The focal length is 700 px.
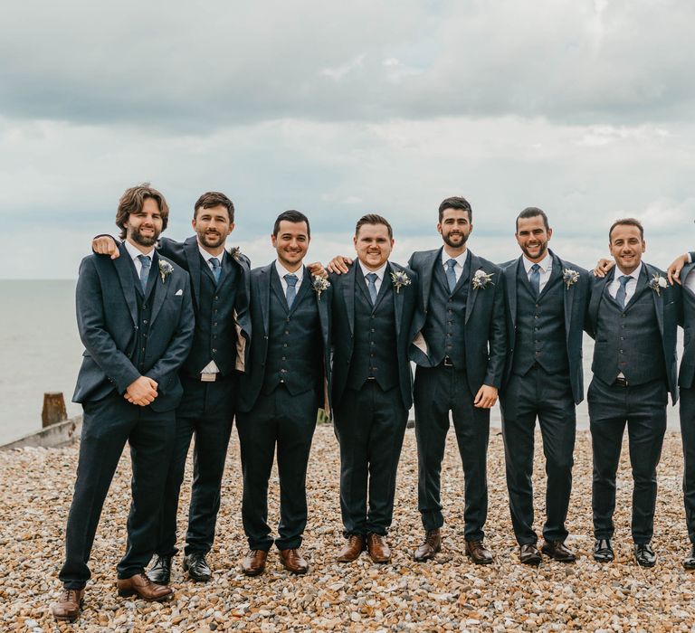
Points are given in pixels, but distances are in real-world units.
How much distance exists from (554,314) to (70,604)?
456 cm

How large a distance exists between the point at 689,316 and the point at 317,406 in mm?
3453

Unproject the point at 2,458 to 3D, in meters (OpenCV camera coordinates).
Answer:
(-5.45, 2.24, 11.12)

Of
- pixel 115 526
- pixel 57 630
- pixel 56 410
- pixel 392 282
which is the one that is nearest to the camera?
pixel 57 630

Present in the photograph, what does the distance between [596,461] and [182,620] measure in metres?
3.88

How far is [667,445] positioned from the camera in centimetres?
1496

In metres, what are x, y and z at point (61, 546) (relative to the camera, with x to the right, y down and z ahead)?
(-2.83, 2.28, 6.97)

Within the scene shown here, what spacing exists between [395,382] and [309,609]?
6.42ft

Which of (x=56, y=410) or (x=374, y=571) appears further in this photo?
(x=56, y=410)

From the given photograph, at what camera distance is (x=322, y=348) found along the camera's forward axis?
5988mm

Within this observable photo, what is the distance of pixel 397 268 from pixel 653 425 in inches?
105

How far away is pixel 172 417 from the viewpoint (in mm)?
5480

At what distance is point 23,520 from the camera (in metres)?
7.87

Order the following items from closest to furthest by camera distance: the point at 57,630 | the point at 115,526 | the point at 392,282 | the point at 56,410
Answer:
the point at 57,630
the point at 392,282
the point at 115,526
the point at 56,410

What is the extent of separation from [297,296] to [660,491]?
21.1ft

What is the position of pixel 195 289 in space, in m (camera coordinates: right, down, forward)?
(-1.23, -0.22, 5.73)

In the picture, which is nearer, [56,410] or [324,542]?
[324,542]

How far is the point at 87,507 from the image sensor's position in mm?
5320

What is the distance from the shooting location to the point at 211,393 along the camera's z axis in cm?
572

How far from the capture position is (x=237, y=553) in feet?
21.6

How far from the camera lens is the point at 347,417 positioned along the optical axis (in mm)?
6180

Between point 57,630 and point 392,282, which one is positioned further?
point 392,282

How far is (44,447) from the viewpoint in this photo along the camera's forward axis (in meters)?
12.5
